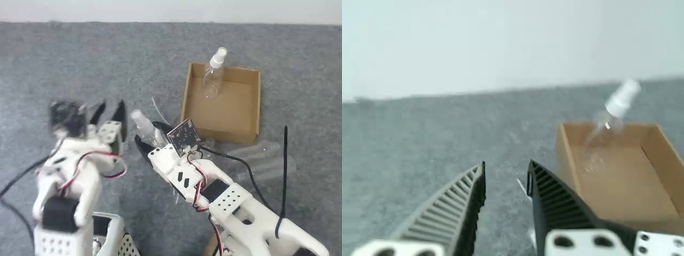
How far off is the box at (620, 176) from whoever took this picture (centimeters)? Number only.
40.3
Camera-to-spot at pixel (524, 132) range (centimeters)? Number only.
46.2
How far into the scene is the spot at pixel (427, 160), counting from the camera (centimeters)? Number only.
41.4
